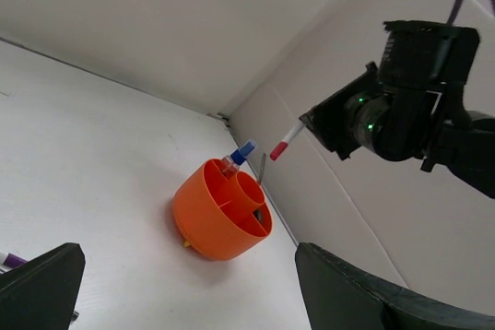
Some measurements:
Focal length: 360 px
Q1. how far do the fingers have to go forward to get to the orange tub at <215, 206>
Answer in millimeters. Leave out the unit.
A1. 241

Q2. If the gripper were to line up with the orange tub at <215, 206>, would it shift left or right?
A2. right

